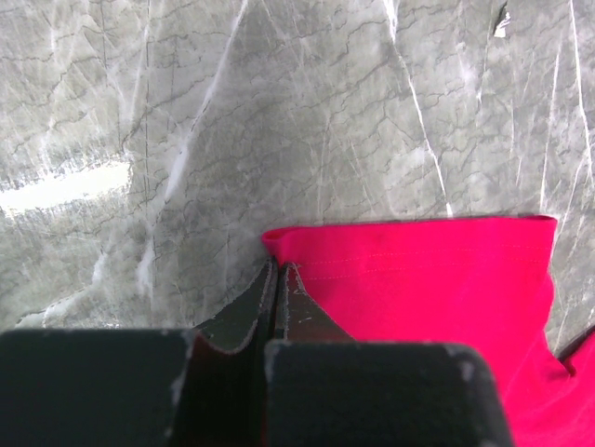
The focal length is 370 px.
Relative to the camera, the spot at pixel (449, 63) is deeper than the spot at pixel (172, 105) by 33 millimetres.
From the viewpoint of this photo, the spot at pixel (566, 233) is 209 millimetres away.
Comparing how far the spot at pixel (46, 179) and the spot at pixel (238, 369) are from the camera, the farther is the spot at pixel (46, 179).
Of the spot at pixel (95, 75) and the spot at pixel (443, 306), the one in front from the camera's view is the spot at pixel (95, 75).
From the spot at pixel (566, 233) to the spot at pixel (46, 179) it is 257 millimetres.
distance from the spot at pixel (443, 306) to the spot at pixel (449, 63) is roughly 115 millimetres
